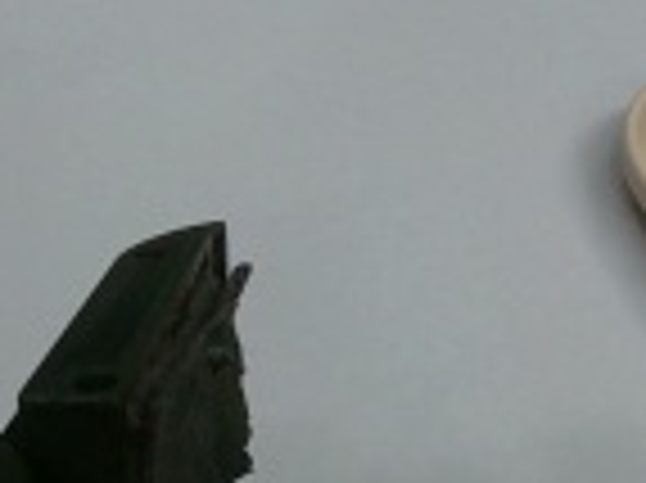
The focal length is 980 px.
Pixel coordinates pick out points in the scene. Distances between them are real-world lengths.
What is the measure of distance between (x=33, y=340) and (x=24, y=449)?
4.97 inches

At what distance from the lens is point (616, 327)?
0.201 m

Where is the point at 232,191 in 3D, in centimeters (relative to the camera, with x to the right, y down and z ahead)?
(-2.0, -1.1, 22.7)

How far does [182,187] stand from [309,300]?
0.146ft

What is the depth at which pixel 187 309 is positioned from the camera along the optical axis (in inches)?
3.55

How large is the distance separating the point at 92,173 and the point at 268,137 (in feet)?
0.139

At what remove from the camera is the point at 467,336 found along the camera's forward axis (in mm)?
199

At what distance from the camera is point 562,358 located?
7.68 inches

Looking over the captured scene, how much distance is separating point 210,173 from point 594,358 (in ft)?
0.318

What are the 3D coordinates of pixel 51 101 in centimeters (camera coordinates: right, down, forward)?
(-6.7, -3.5, 24.8)

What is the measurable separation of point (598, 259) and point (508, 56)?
0.075 metres

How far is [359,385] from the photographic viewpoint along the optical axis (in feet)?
0.623

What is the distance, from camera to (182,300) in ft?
0.295

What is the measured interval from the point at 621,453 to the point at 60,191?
0.440 feet

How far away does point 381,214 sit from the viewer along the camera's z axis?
22.3cm

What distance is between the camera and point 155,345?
0.266ft

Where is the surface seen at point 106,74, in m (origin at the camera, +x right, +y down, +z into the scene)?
(-0.055, -0.043, 0.256)

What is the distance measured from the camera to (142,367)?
7.7cm
